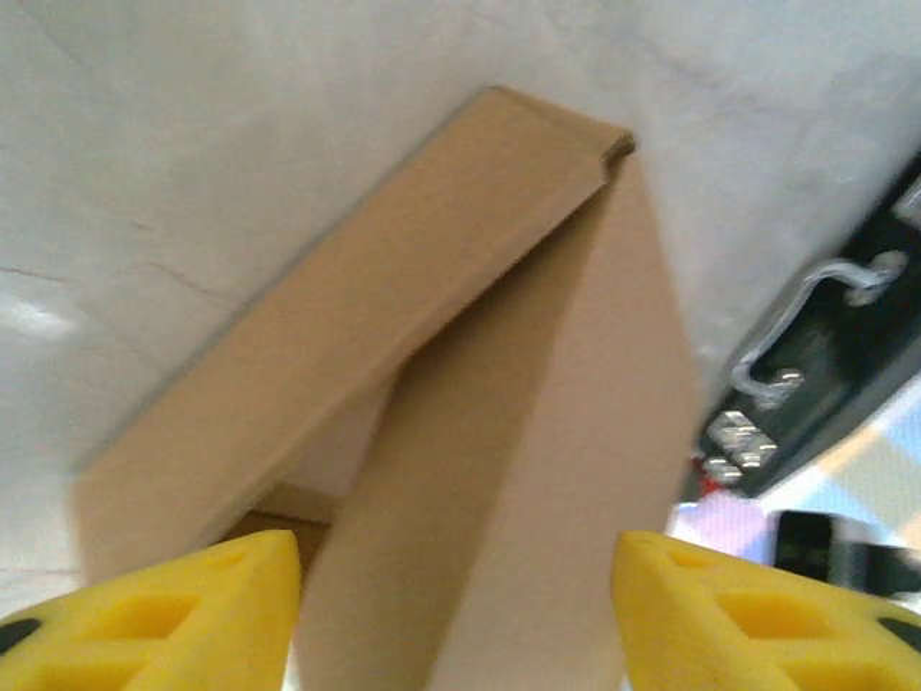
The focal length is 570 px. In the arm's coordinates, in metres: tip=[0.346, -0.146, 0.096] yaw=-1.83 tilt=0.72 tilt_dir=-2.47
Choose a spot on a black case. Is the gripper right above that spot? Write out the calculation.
Black case: at (849, 360)
Spot straight below the gripper: (327, 378)
Offset right in the picture ≈ 0.312 m
Offset up in the picture ≈ -0.179 m, ignoring height (the point only appears above the landing spot because of the viewpoint)
Picture right, in the arm's axes = (cos(yaw), sin(yaw)) = (cos(-1.83), sin(-1.83)) = (-0.256, -0.967)
Picture up, in the arm's axes = (-sin(yaw), cos(yaw)) = (0.967, -0.256)
Move = offset right × picture right + offset up × picture up = 0.312 × (-0.256, -0.967) + (-0.179) × (0.967, -0.256) = (-0.253, -0.256) m
Goal = tip + move = (0.346, -0.146) + (-0.253, -0.256) = (0.093, -0.402) m
Distance to move = √((-0.253)² + (-0.256)²) = 0.360 m
Lined up (within 0.02 m)? 0.360 ≥ 0.02, so no
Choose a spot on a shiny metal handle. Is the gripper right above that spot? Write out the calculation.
Shiny metal handle: at (786, 318)
Spot straight below the gripper: (327, 378)
Offset right in the picture ≈ 0.294 m
Offset up in the picture ≈ -0.164 m, ignoring height (the point only appears above the landing spot because of the viewpoint)
Picture right, in the arm's axes = (cos(yaw), sin(yaw)) = (cos(-1.83), sin(-1.83)) = (-0.256, -0.967)
Picture up, in the arm's axes = (-sin(yaw), cos(yaw)) = (0.967, -0.256)
Move = offset right × picture right + offset up × picture up = 0.294 × (-0.256, -0.967) + (-0.164) × (0.967, -0.256) = (-0.234, -0.242) m
Goal = tip + move = (0.346, -0.146) + (-0.234, -0.242) = (0.112, -0.388) m
Distance to move = √((-0.234)² + (-0.242)²) = 0.337 m
Lined up (within 0.02 m)? 0.337 ≥ 0.02, so no
